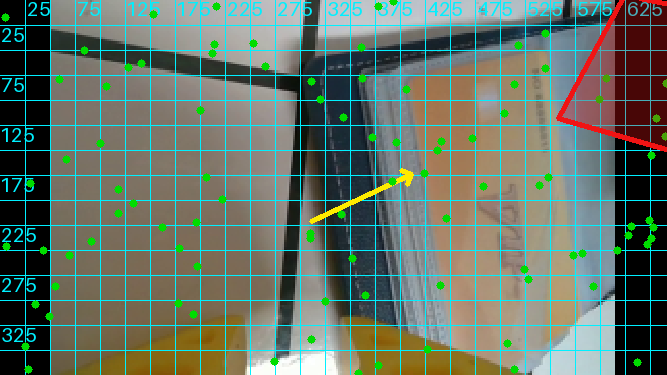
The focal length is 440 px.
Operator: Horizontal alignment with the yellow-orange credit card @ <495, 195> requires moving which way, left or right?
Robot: right
